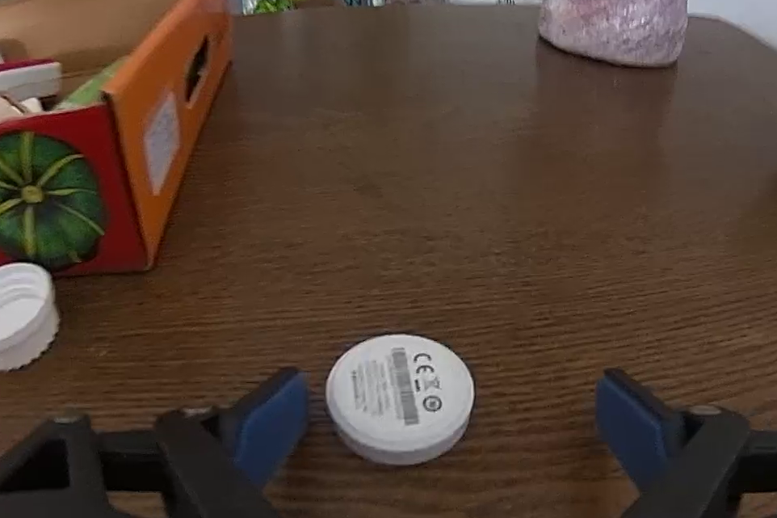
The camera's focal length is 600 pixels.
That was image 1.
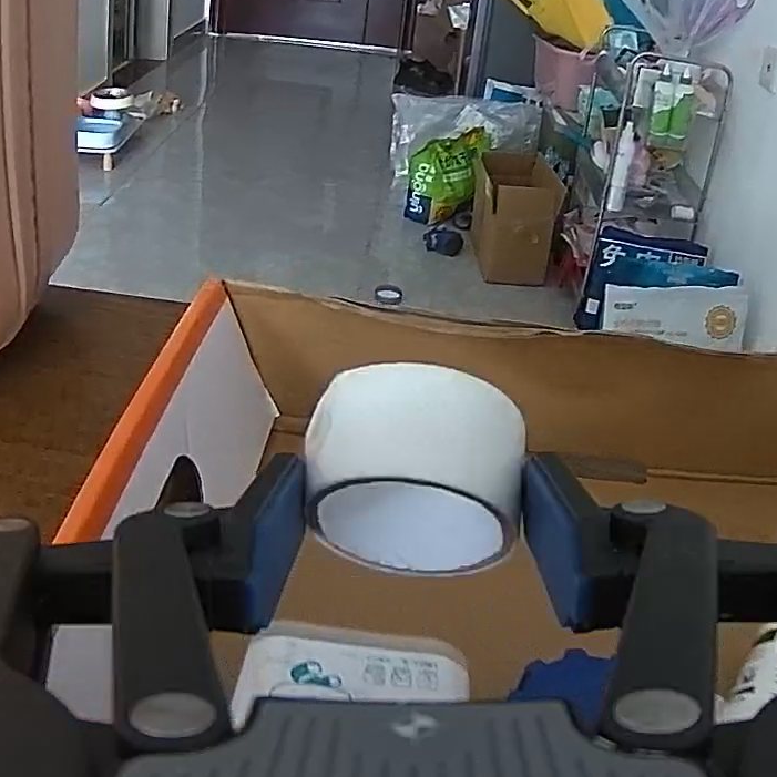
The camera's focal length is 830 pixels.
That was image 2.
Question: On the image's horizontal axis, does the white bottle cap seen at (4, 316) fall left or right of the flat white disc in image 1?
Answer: left

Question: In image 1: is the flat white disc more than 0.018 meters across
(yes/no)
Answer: Yes

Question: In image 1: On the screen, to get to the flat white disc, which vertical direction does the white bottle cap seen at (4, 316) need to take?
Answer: down

